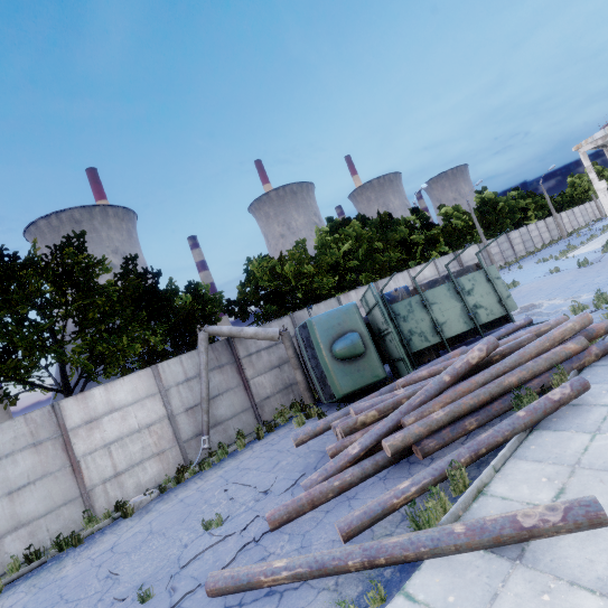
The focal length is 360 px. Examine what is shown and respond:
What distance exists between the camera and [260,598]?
5389 mm

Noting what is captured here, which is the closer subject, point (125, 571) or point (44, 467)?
point (125, 571)

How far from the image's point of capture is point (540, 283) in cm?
2181

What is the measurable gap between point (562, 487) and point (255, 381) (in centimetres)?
1091

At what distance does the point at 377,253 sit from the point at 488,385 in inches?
688

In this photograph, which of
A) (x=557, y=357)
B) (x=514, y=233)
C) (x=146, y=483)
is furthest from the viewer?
(x=514, y=233)

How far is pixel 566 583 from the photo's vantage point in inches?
150

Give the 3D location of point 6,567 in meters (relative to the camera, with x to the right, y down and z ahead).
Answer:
(-7.82, 6.88, 10.04)

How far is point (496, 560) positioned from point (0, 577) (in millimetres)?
12290

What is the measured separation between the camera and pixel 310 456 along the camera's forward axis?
31.7ft

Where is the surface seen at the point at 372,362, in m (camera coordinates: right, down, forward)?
(2.24, 1.88, 11.80)

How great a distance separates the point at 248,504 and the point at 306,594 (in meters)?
3.56

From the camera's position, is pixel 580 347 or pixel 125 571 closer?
pixel 125 571

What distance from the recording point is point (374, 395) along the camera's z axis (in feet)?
31.3

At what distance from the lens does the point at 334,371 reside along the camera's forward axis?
38.7 feet

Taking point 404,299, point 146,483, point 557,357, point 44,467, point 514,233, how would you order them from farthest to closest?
point 514,233, point 404,299, point 146,483, point 44,467, point 557,357

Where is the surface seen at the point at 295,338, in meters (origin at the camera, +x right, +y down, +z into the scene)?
(-0.37, 1.48, 15.74)

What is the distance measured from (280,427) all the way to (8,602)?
7788 mm

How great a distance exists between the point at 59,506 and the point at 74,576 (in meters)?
3.18

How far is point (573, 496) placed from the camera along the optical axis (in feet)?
15.9

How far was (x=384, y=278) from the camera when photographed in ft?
66.1

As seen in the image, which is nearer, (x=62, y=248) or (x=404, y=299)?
(x=404, y=299)

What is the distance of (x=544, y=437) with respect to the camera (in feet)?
20.9
